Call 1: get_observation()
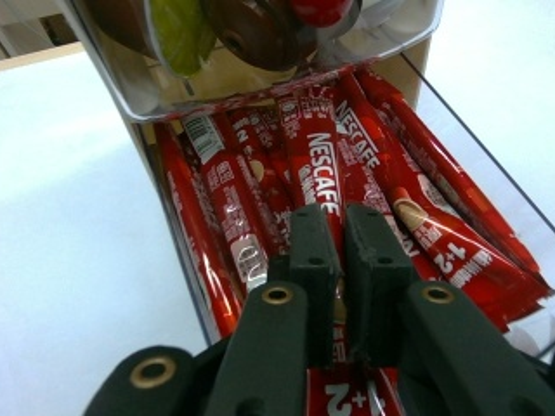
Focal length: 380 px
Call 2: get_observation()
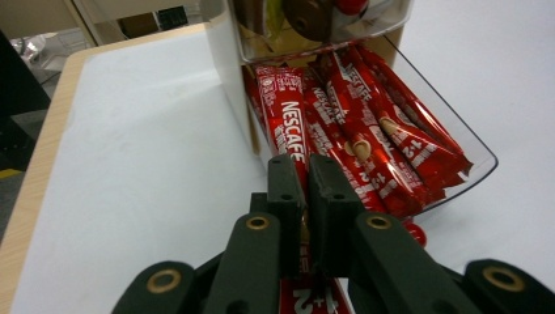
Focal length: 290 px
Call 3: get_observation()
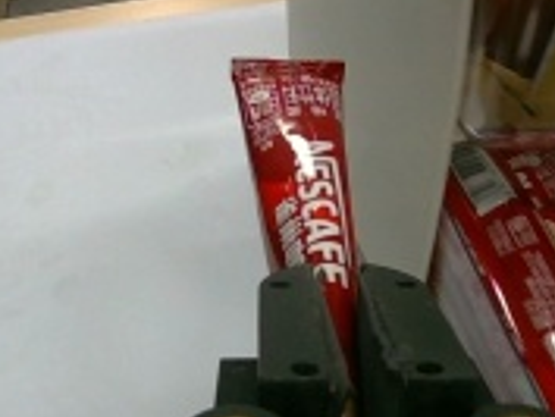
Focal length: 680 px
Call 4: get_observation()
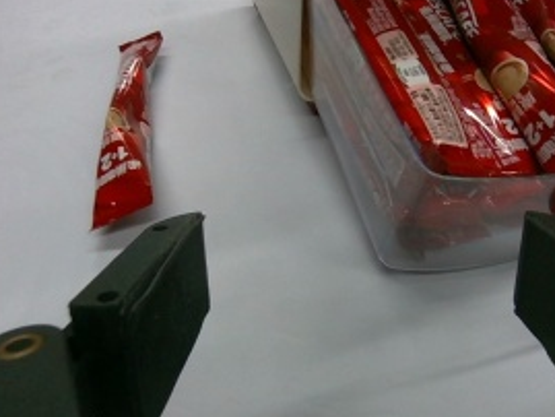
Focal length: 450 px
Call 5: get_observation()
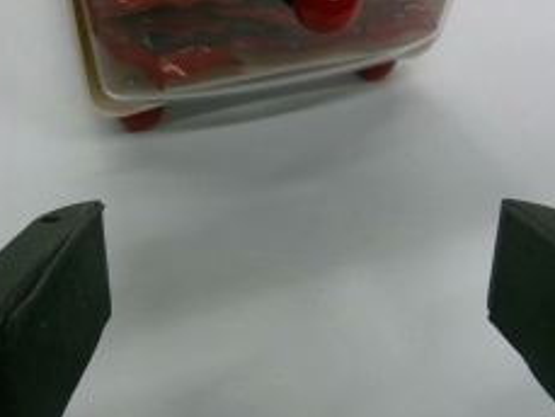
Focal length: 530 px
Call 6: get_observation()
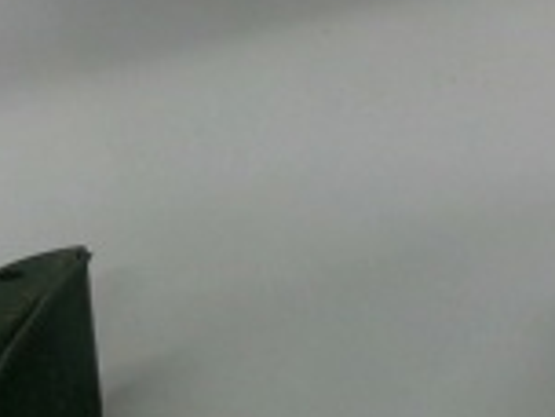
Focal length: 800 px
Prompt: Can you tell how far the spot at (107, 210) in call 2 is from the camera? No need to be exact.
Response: ~235 mm

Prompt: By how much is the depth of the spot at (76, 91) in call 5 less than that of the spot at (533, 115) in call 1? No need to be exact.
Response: 68 mm

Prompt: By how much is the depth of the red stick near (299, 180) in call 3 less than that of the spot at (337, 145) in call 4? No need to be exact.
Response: 54 mm

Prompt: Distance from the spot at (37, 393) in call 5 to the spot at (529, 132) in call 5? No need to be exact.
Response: ~184 mm

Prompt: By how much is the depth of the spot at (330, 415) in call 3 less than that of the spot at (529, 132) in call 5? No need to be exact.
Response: 118 mm

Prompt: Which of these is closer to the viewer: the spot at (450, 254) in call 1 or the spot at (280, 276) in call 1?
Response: the spot at (280, 276) in call 1

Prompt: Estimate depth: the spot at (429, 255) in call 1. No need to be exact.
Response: ~136 mm

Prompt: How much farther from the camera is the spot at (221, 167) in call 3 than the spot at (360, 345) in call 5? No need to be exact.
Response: 199 mm

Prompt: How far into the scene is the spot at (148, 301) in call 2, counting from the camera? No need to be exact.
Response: ~50 mm

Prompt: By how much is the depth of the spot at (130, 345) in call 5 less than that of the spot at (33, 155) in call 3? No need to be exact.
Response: 220 mm

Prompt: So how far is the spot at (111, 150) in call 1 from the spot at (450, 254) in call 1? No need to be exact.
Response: ~248 mm

